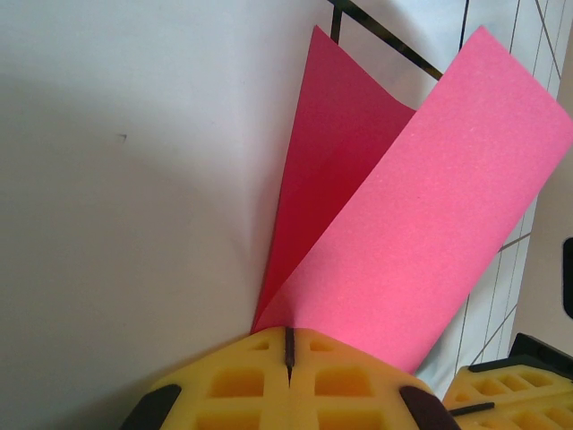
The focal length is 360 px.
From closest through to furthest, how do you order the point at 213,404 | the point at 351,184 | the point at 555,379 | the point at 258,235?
the point at 213,404 → the point at 258,235 → the point at 351,184 → the point at 555,379

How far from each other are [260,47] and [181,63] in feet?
0.07

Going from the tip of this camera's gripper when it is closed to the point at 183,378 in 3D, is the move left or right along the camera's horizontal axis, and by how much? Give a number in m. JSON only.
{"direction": "left", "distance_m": 0.021}

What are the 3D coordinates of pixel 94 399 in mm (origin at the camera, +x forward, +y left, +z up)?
(61, 33, -32)

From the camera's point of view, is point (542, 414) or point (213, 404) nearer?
point (213, 404)

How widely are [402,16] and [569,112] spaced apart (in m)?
0.51

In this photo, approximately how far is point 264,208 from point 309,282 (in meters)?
0.03

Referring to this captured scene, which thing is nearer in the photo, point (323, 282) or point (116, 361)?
point (116, 361)

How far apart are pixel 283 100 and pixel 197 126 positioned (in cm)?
2.5

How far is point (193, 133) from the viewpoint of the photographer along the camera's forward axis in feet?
0.22

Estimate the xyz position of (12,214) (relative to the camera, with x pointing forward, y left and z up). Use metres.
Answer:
(0.048, 0.037, 0.000)

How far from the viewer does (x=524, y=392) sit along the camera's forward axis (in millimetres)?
138

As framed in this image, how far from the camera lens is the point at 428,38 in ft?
0.45

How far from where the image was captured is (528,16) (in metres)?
0.26

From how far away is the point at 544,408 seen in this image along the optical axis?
5.08 inches

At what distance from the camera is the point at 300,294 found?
9.7 centimetres

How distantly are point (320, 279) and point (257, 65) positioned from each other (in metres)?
0.06

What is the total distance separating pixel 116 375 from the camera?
0.06 metres

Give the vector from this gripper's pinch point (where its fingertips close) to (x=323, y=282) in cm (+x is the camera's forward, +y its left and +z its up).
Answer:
(0.8, -1.0, 1.5)

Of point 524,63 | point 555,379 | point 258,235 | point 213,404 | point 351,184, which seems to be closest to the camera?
point 213,404

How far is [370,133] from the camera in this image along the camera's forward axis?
0.363 feet

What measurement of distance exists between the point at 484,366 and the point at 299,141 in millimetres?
139

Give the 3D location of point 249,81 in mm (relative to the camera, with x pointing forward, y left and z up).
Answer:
(75, 8, 29)

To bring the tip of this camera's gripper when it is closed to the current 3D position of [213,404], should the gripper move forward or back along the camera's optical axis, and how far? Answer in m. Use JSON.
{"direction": "back", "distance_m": 0.035}

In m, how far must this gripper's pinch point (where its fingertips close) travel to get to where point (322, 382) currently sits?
0.02

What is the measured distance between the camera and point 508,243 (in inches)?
13.89

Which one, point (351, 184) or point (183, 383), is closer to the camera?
point (183, 383)
